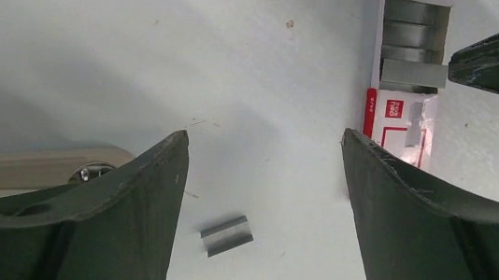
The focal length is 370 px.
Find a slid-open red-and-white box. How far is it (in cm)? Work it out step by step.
Pixel: (409, 74)
Endpoints: (372, 73), (444, 82)
Apparent span = √((444 - 372)² + (82 - 73)²) = 73 px
True span ≈ 4.2 cm
Distance = focal length × true span / apparent span = 370 × 4.2 / 73 = 21.3 cm
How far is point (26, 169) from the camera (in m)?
0.173
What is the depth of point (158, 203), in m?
0.108
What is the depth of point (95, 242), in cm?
7.0
